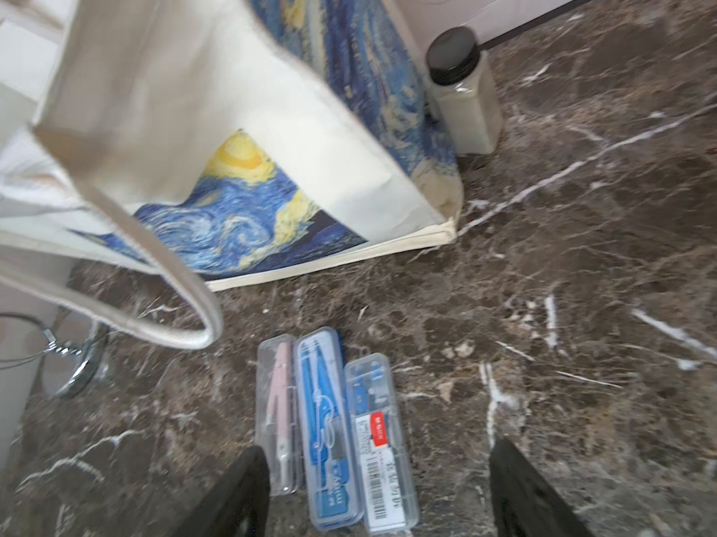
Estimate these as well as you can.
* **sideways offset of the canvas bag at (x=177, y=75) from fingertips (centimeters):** left: 8.4
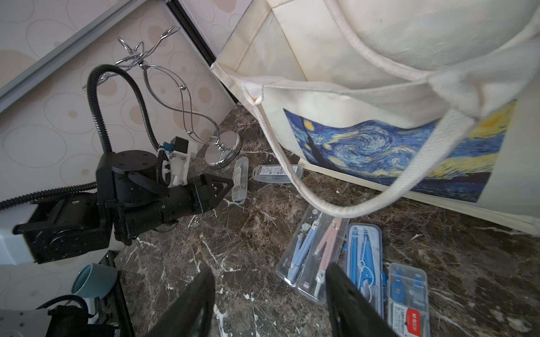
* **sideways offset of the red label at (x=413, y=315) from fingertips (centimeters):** right: 17.2
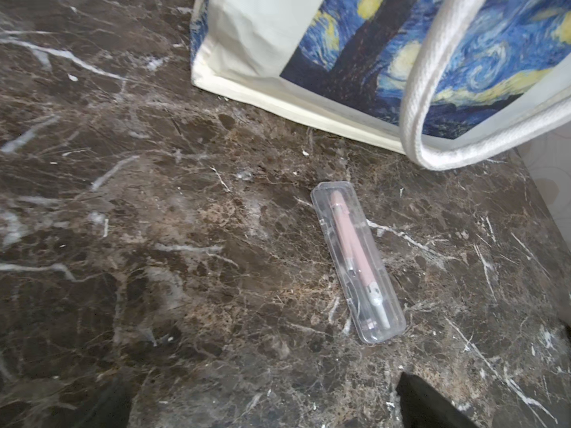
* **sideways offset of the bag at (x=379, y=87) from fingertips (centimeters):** right: 9.6
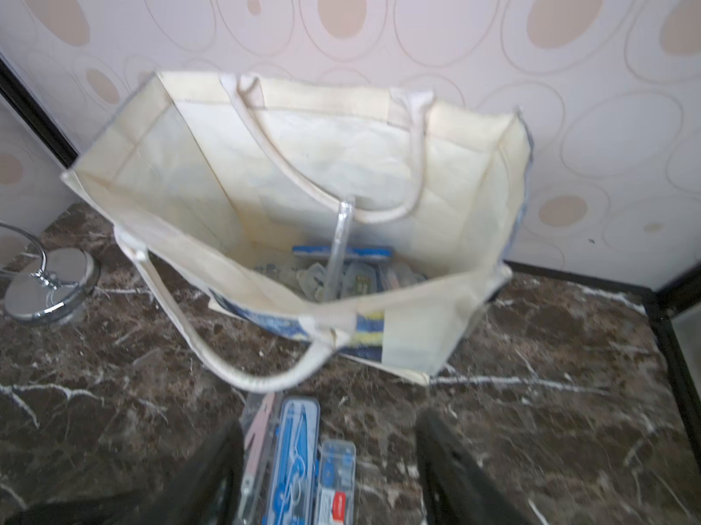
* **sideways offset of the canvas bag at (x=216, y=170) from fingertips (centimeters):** left: 15.2
